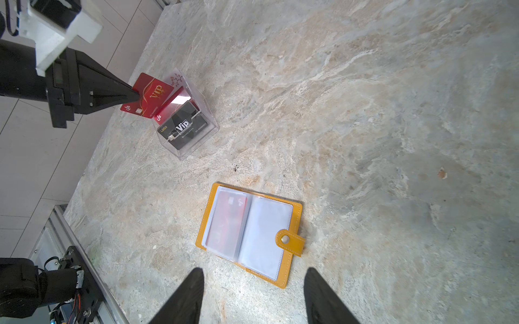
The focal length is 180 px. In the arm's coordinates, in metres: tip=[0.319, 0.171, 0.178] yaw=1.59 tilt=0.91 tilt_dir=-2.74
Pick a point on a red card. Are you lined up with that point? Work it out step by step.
Red card: at (150, 96)
Going straight down, the gripper lands at: (304, 259)
Offset right in the picture ~ -0.211 m
Offset up in the picture ~ 0.240 m
Picture right, in the arm's axes = (cos(yaw), sin(yaw)) = (cos(1.59), sin(1.59)) = (-0.019, 1.000)
Picture up, in the arm's axes = (-sin(yaw), cos(yaw)) = (-1.000, -0.019)
Move = offset right * picture right + offset up * picture up = -0.211 * (-0.019, 1.000) + 0.240 * (-1.000, -0.019) = (-0.236, -0.216) m
Goal = tip + move = (0.319, 0.171) + (-0.236, -0.216) = (0.083, -0.045) m
Length of the move = sqrt((-0.236)**2 + (-0.216)**2) = 0.320 m
Lined up (within 0.02 m)? 0.320 >= 0.02, so no
